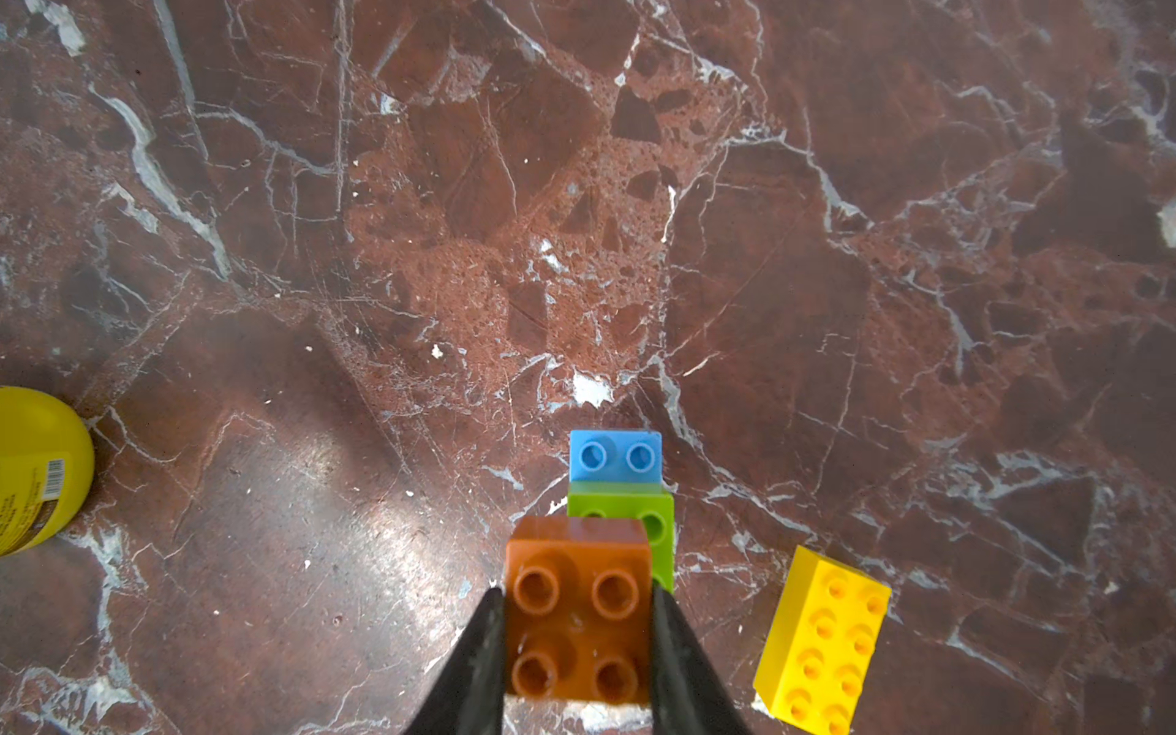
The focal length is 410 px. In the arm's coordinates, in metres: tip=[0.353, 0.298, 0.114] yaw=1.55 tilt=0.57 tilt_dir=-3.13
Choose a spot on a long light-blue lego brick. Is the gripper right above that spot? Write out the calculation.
Long light-blue lego brick: pixel (610, 455)
Spot straight below the gripper: (577, 606)
Gap right in the picture ≈ 0.010 m
Gap up in the picture ≈ 0.028 m
Picture right, in the arm's axes = (cos(yaw), sin(yaw)) = (cos(1.55), sin(1.55)) = (0.021, 1.000)
Picture up, in the arm's axes = (-sin(yaw), cos(yaw)) = (-1.000, 0.021)
Move = gap right × picture right + gap up × picture up = 0.010 × (0.021, 1.000) + 0.028 × (-1.000, 0.021) = (-0.028, 0.011) m
Target = tip + move = (0.353, 0.298) + (-0.028, 0.011) = (0.325, 0.309) m
Distance to move = √((-0.028)² + 0.011²) = 0.030 m
Lined up (within 0.02 m)? 0.030 ≥ 0.02, so no
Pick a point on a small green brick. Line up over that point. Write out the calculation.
Small green brick: pixel (647, 506)
Spot straight below the gripper: (577, 606)
Gap right in the picture ≈ 0.020 m
Gap up in the picture ≈ 0.016 m
Picture right, in the arm's axes = (cos(yaw), sin(yaw)) = (cos(1.55), sin(1.55)) = (0.021, 1.000)
Picture up, in the arm's axes = (-sin(yaw), cos(yaw)) = (-1.000, 0.021)
Move = gap right × picture right + gap up × picture up = 0.020 × (0.021, 1.000) + 0.016 × (-1.000, 0.021) = (-0.016, 0.020) m
Target = tip + move = (0.353, 0.298) + (-0.016, 0.020) = (0.337, 0.318) m
Distance to move = √((-0.016)² + 0.020²) = 0.026 m
Already lined up (within 0.02 m)? 0.026 ≥ 0.02, so no
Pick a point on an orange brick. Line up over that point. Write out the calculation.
Orange brick: pixel (577, 577)
Spot straight below the gripper: (577, 606)
Gap right in the picture ≈ 0.000 m
Gap up in the picture ≈ 0.009 m
Picture right, in the arm's axes = (cos(yaw), sin(yaw)) = (cos(1.55), sin(1.55)) = (0.021, 1.000)
Picture up, in the arm's axes = (-sin(yaw), cos(yaw)) = (-1.000, 0.021)
Move = gap right × picture right + gap up × picture up = 0.000 × (0.021, 1.000) + 0.009 × (-1.000, 0.021) = (-0.009, 0.000) m
Target = tip + move = (0.353, 0.298) + (-0.009, 0.000) = (0.344, 0.298) m
Distance to move = √((-0.009)² + 0.000²) = 0.009 m
Already lined up (within 0.02 m)? 0.009 < 0.02, so yes
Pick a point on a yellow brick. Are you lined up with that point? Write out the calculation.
Yellow brick: pixel (830, 614)
Spot straight below the gripper: (577, 606)
Gap right in the picture ≈ 0.105 m
Gap up in the picture ≈ -0.036 m
Picture right, in the arm's axes = (cos(yaw), sin(yaw)) = (cos(1.55), sin(1.55)) = (0.021, 1.000)
Picture up, in the arm's axes = (-sin(yaw), cos(yaw)) = (-1.000, 0.021)
Move = gap right × picture right + gap up × picture up = 0.105 × (0.021, 1.000) + (-0.036) × (-1.000, 0.021) = (0.038, 0.104) m
Target = tip + move = (0.353, 0.298) + (0.038, 0.104) = (0.391, 0.402) m
Distance to move = √(0.038² + 0.104²) = 0.111 m
Lined up (within 0.02 m)? 0.111 ≥ 0.02, so no
